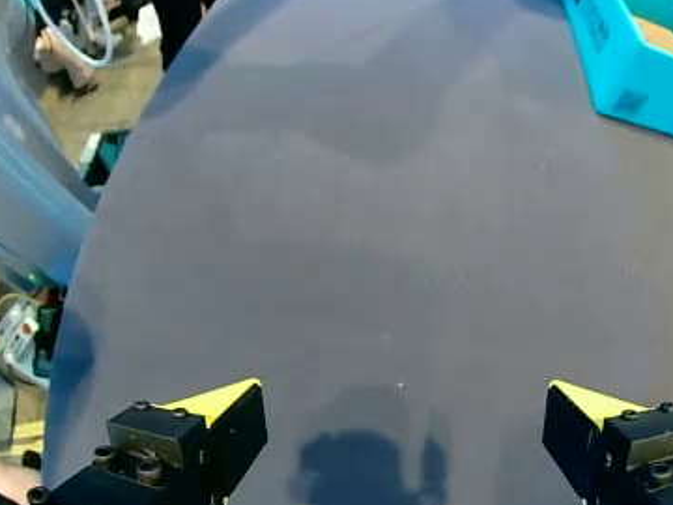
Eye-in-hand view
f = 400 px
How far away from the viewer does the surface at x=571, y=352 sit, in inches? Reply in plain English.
Looking through the camera, the surface at x=571, y=352 is about 12.9 inches away.
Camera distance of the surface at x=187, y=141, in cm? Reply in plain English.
The depth of the surface at x=187, y=141 is 46.9 centimetres.
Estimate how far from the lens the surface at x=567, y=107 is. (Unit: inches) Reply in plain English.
From the viewpoint of this photo, the surface at x=567, y=107 is 17.5 inches away.
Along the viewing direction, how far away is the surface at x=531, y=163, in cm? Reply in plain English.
The surface at x=531, y=163 lies at roughly 41.4 centimetres from the camera.
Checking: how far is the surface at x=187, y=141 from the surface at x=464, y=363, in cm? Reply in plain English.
Straight-line distance, the surface at x=187, y=141 to the surface at x=464, y=363: 41.5 centimetres.
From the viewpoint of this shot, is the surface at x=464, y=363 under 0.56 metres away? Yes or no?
yes
